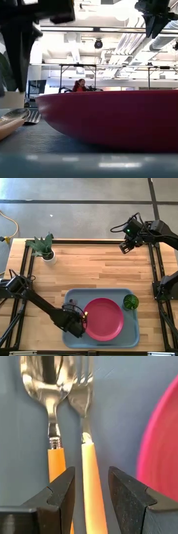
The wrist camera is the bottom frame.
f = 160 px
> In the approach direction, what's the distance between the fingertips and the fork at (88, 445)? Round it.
Roughly 3cm.
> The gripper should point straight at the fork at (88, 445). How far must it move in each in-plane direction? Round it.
0cm to the left and 1cm up.
